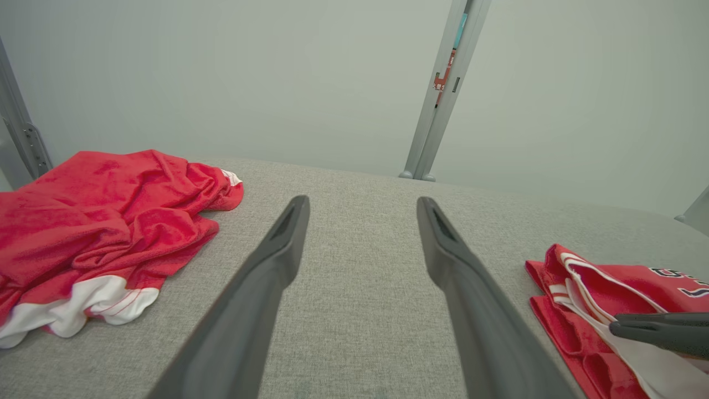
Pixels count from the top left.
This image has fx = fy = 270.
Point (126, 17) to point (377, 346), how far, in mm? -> 776 mm or so.
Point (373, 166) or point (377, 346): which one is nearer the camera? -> Closer: point (377, 346)
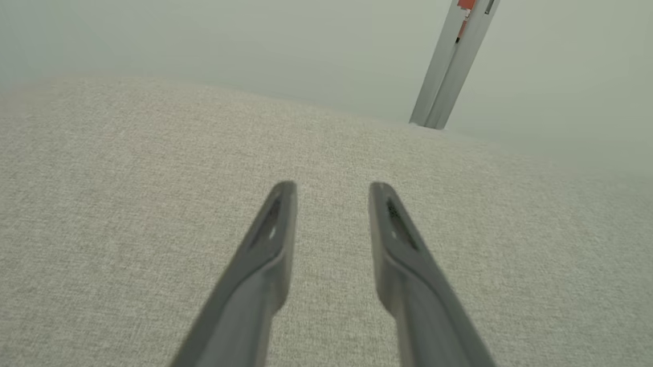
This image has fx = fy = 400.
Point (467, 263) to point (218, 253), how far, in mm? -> 165 mm or so.
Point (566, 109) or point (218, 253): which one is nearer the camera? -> Closer: point (218, 253)
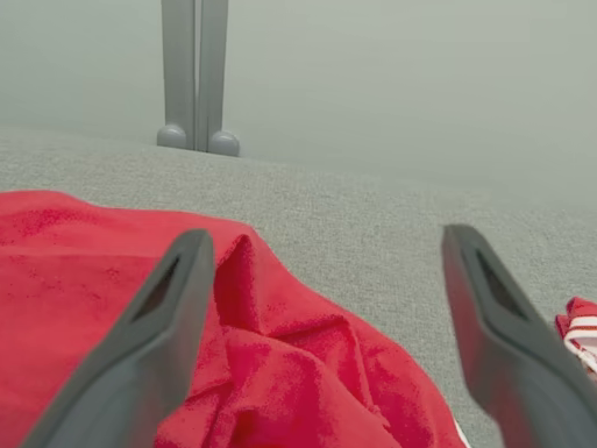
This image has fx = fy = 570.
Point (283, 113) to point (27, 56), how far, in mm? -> 328 mm or so.
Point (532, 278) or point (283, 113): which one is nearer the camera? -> Closer: point (532, 278)
